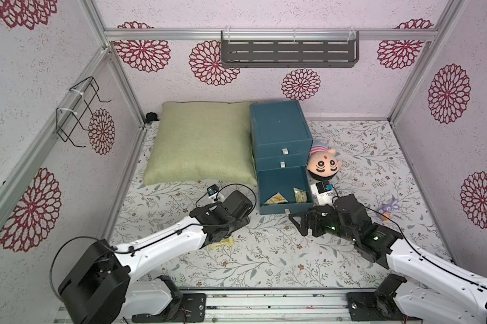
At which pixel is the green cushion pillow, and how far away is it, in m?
(217, 145), 0.975 m
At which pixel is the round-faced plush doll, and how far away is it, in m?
(323, 165), 0.974 m
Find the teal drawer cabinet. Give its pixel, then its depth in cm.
(282, 134), 89.2 cm
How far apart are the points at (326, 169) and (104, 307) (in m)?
0.768
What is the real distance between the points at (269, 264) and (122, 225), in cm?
52.0
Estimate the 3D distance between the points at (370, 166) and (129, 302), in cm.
93.5
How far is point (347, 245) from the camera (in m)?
0.875
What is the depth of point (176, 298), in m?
0.650
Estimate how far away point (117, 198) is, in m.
1.037
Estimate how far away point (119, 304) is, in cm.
44.5
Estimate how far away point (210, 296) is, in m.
0.791
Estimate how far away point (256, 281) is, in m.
0.806
